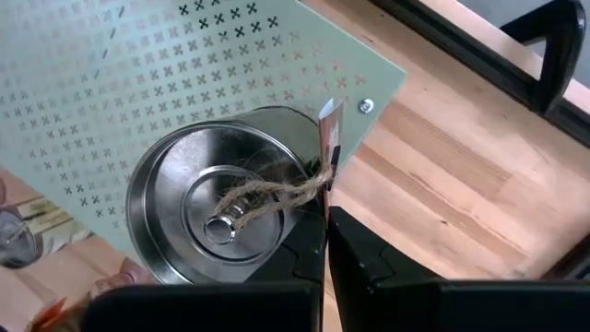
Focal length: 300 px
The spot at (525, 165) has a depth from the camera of 31.1 centimeters.
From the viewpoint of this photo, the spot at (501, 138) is 31.1 centimeters away.
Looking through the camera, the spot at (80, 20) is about 21.1 centimeters away.
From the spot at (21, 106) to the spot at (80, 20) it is 8.7 centimeters.
